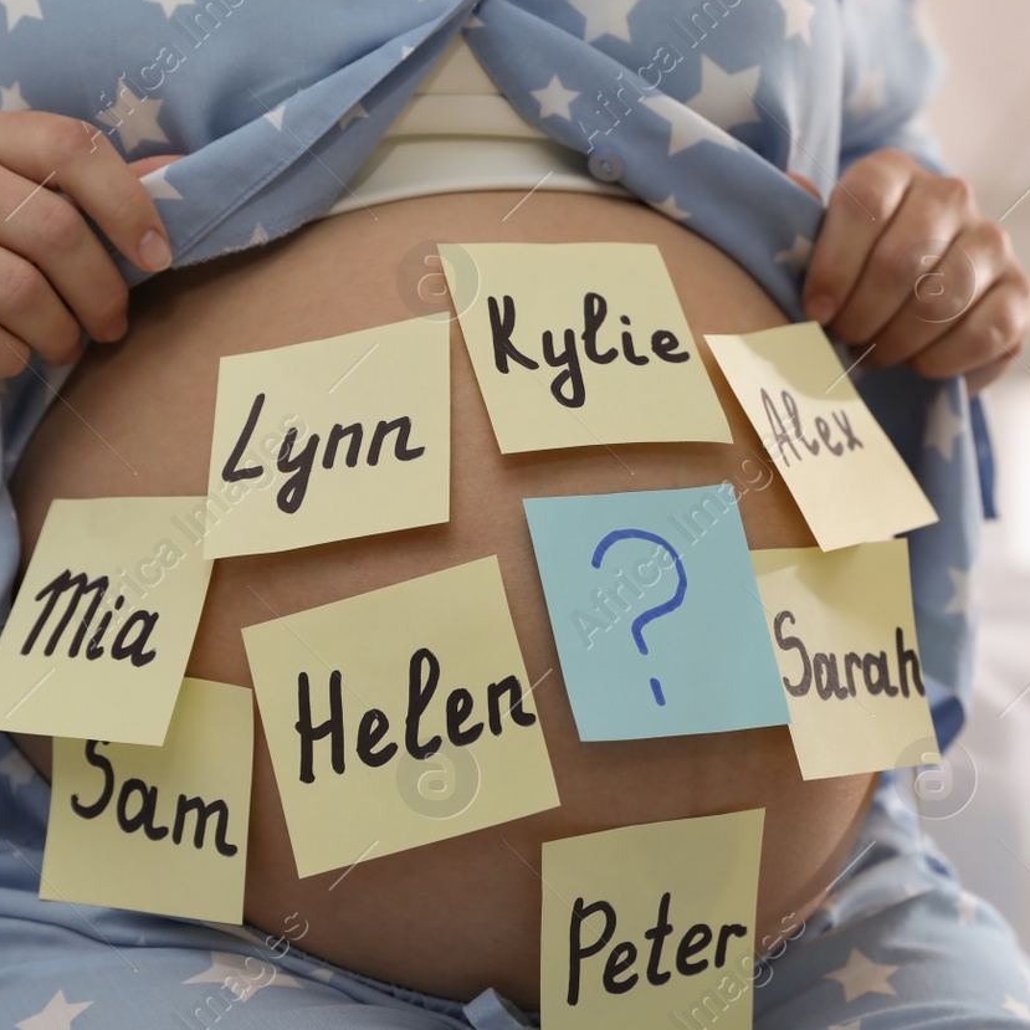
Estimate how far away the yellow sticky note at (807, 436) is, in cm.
63.5
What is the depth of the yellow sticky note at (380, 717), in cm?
53.0
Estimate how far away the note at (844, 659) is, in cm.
60.5
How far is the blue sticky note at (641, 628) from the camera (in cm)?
55.2
